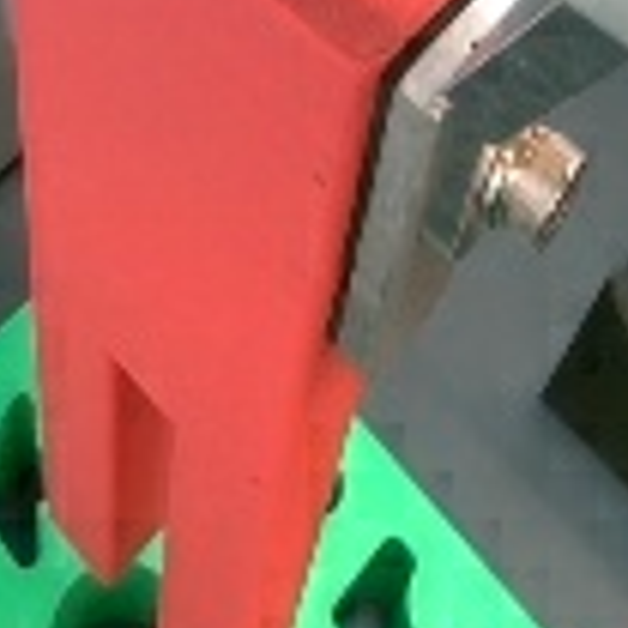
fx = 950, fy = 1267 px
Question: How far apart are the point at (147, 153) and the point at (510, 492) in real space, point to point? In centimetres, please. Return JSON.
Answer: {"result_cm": 33.6}

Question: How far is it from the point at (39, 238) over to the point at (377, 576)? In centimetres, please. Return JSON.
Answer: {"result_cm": 24.6}

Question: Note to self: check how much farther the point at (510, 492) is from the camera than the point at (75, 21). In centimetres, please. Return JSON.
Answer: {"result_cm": 30.9}

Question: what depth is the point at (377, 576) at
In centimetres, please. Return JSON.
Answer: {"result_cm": 39.4}

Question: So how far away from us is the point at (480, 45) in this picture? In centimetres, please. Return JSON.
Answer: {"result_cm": 11.6}

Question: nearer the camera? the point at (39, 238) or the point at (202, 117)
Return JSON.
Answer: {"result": "point at (202, 117)"}

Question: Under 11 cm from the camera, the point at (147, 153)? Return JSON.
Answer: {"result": false}

